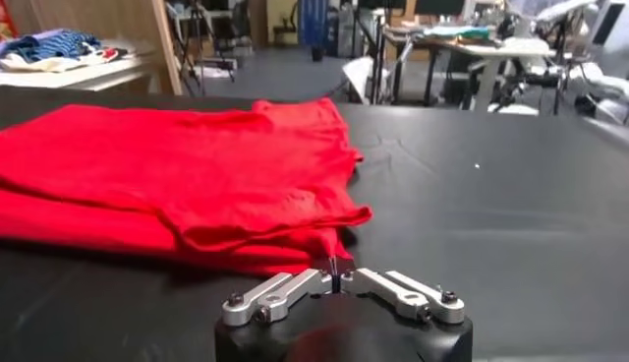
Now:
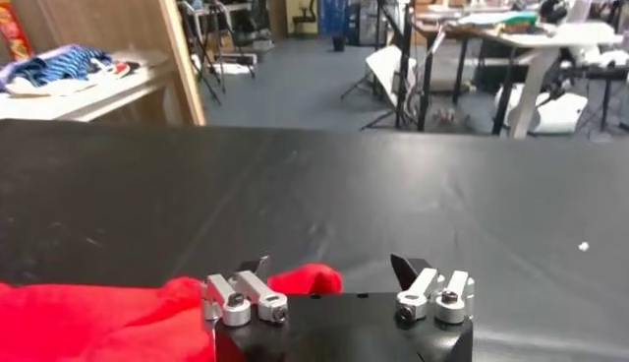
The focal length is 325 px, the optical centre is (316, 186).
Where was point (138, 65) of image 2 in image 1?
[126, 52]
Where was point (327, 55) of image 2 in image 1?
[306, 64]
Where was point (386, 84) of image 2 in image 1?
[360, 89]
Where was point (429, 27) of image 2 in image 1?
[399, 37]
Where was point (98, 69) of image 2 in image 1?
[89, 52]
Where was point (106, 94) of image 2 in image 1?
[95, 75]
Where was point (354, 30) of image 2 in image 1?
[333, 42]
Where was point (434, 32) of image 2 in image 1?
[403, 42]
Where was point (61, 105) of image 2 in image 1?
[52, 81]
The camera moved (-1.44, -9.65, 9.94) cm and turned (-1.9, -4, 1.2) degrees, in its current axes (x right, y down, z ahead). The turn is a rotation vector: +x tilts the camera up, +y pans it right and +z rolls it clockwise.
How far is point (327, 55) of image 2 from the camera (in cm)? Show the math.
Same point in image 1: (306, 64)
Lens distortion: small
With the camera's turn undone = (306, 64) rotated by (1.9, 4, -1.2) degrees = (326, 52)
Disparity in y = 52 − 55 = -3 px, too small to triangulate
Estimated depth ≈ 524.8 cm
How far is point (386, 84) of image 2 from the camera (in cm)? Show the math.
Same point in image 1: (360, 89)
Lens distortion: small
With the camera's turn undone = (360, 89) rotated by (1.9, 4, -1.2) degrees = (382, 75)
Disparity in y = 75 − 84 = -9 px, too small to triangulate
Estimated depth ≈ 293.3 cm
